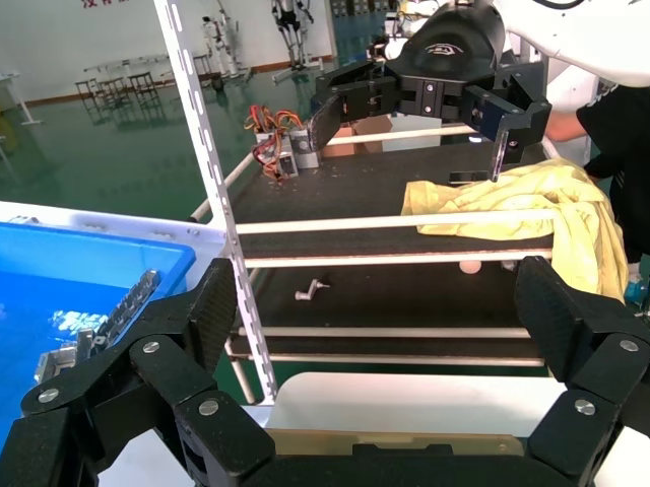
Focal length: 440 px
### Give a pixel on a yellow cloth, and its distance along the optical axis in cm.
(527, 202), 106.8 cm

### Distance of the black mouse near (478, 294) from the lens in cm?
can't see any black mouse

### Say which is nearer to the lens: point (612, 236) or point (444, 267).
point (612, 236)

